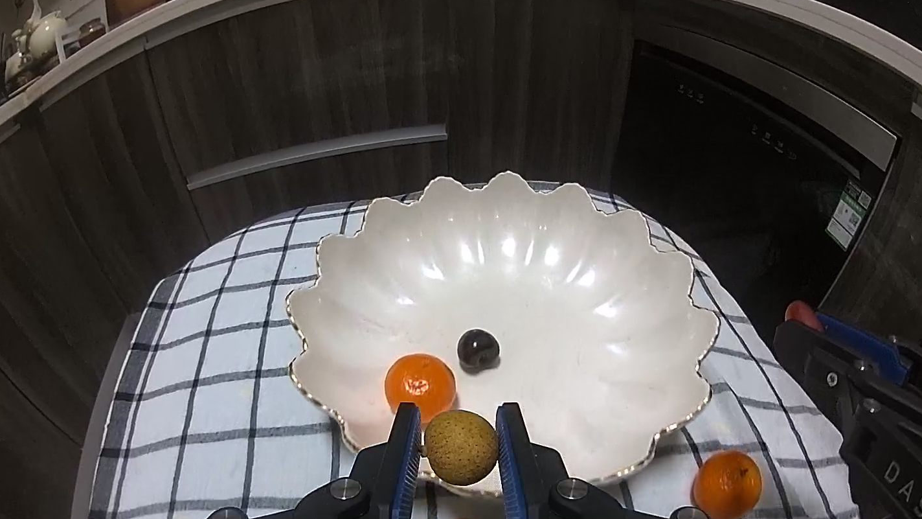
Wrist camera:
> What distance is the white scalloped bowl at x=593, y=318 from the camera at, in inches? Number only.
12.0
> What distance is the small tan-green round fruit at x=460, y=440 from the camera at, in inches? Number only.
4.0
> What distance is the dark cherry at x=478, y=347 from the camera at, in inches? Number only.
10.4
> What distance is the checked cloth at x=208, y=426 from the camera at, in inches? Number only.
9.6
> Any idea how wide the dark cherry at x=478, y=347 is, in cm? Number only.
2.8
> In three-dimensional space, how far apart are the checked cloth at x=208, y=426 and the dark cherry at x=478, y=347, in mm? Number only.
209
